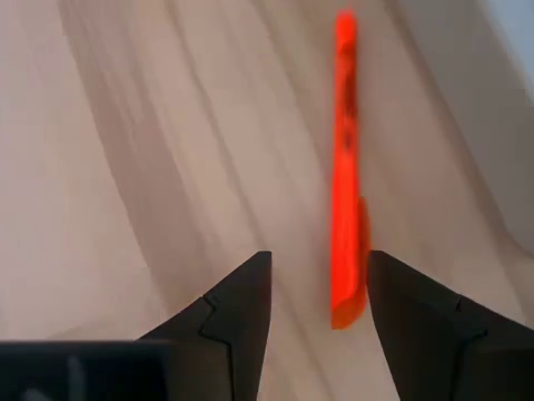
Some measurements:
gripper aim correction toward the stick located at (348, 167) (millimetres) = 14 right and 16 up
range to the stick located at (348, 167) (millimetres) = 154
